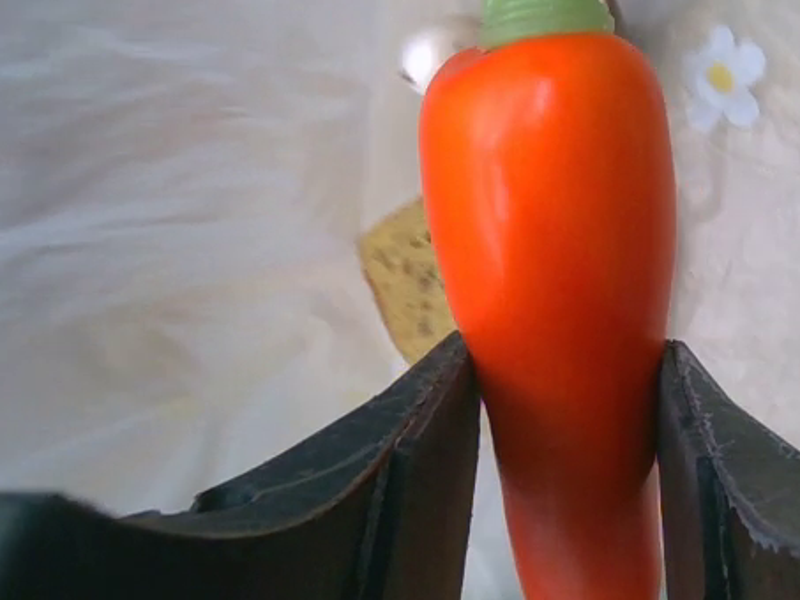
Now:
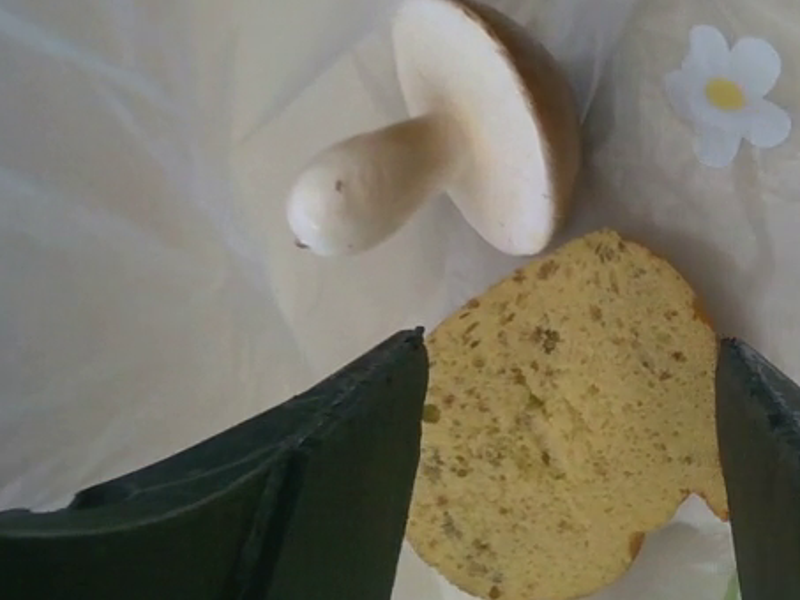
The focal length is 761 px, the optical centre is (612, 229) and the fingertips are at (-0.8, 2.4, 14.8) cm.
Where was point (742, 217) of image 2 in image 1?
[706, 168]
